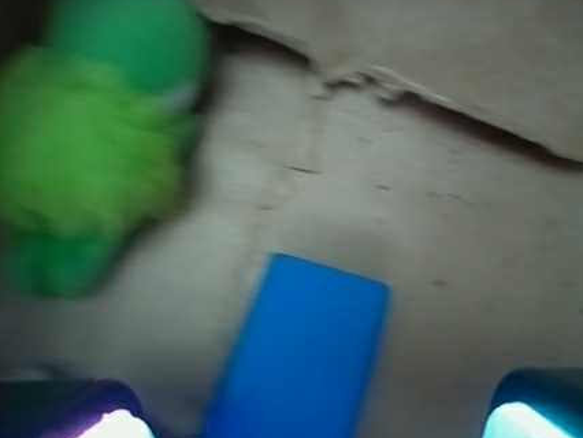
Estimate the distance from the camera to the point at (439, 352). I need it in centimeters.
12.6cm.
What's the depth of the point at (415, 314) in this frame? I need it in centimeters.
12.9cm.
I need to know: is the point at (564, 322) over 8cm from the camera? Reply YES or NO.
YES
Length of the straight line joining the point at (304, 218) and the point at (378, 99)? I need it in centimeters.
That's roughly 4.4cm.
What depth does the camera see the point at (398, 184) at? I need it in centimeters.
13.7cm from the camera.
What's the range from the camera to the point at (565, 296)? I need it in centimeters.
About 12.6cm from the camera.
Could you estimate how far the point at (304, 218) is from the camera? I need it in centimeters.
Depth: 13.7cm.
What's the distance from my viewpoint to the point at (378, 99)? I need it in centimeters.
Approximately 14.3cm.
